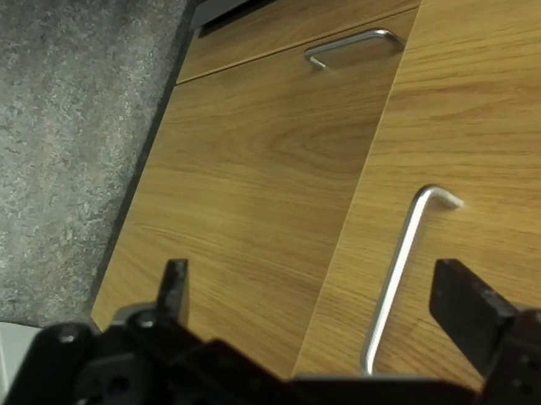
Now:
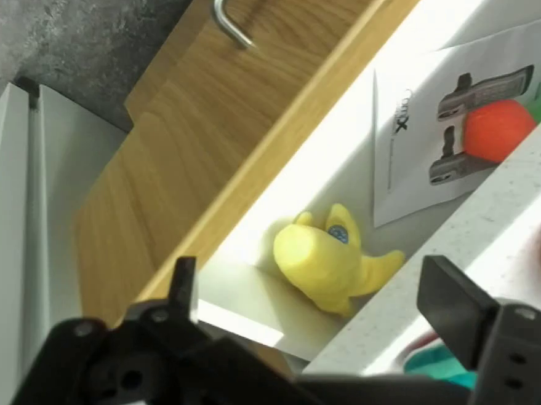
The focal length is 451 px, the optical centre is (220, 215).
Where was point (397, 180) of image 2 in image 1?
hidden
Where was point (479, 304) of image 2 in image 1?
on the gripper
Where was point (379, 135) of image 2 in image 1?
hidden
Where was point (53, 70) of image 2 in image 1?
[8, 302]
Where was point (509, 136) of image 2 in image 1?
hidden
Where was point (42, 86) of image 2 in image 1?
out of view
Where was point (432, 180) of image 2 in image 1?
hidden
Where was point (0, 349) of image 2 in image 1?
out of view
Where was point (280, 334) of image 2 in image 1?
out of view
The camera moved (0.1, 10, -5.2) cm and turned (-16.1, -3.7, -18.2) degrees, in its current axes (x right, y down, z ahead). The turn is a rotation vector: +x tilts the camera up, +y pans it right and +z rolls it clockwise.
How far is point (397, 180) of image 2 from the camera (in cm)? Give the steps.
Same point in image 1: hidden, so can't triangulate
Estimated depth ≈ 40.0 cm
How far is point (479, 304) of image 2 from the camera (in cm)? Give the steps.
Same point in image 1: it moves with the camera, so can't triangulate
Estimated depth ≈ 12.6 cm
